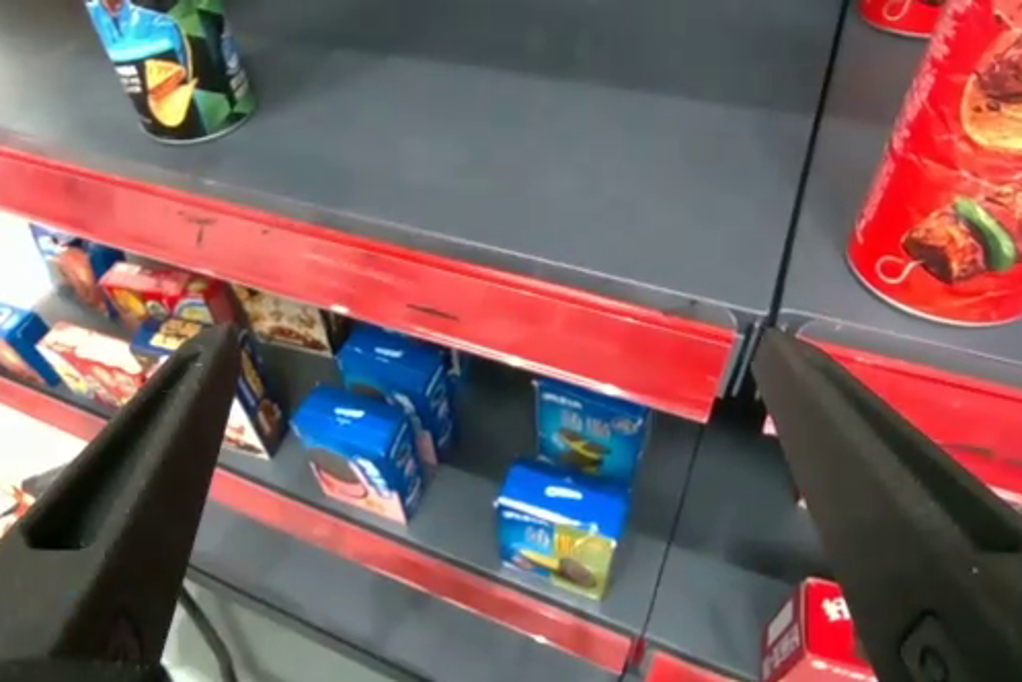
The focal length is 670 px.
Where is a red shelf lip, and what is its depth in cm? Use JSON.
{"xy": [520, 613], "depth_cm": 62.2}
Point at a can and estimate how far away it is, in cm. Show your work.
Pixel: (167, 42)
Edges: (119, 80), (233, 38)
Apparent span = sqrt((233 - 119)^2 + (80 - 38)^2) = 121 px
True span ≈ 6.0 cm
Depth = focal length * true span / apparent span = 670 * 6.0 / 121 = 33.2 cm
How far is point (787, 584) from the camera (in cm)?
57.1
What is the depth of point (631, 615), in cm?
57.4
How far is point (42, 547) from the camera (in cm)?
7.8
